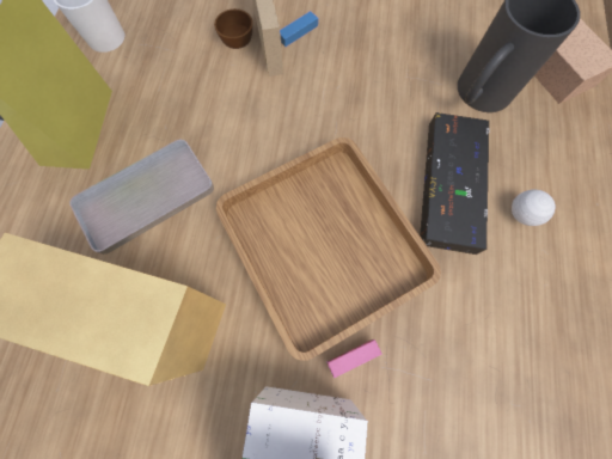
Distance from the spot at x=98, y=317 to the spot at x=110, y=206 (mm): 199
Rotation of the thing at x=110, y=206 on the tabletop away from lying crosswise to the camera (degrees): 34
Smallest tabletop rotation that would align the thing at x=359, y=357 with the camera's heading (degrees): 65
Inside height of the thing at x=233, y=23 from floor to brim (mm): 19
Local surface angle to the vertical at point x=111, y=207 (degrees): 90
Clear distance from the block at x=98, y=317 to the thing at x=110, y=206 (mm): 14
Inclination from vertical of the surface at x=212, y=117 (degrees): 90
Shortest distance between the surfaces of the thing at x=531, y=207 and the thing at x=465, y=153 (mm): 31
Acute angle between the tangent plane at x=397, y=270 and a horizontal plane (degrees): 0
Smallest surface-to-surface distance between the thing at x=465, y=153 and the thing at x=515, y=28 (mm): 15
